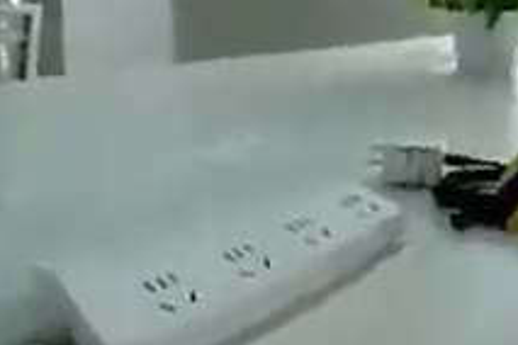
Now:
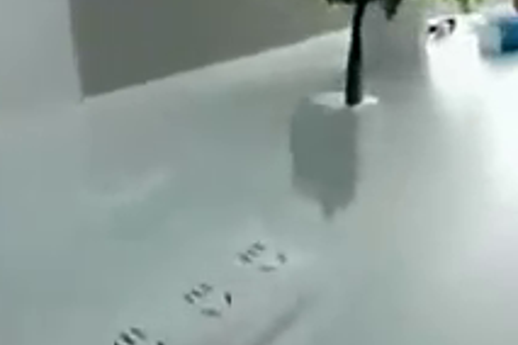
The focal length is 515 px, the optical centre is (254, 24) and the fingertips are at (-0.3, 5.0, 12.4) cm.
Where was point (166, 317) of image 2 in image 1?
[271, 240]
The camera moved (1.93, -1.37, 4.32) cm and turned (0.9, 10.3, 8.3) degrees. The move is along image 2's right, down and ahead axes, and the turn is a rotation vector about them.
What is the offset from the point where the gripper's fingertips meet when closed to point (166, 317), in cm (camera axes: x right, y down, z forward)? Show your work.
In image 1: (271, 240)
Lens distortion: too large to triangulate
Depth by eye ≈ 19.1 cm
Right of the camera ≈ -3.7 cm
Down from the camera ≈ 12.4 cm
From the fingertips = (right, down, depth) − fingertips = (-3.7, 12.4, 19.1) − (-0.3, 5.0, 12.4) = (-3.4, 7.4, 6.7) cm
Between the fingers? no
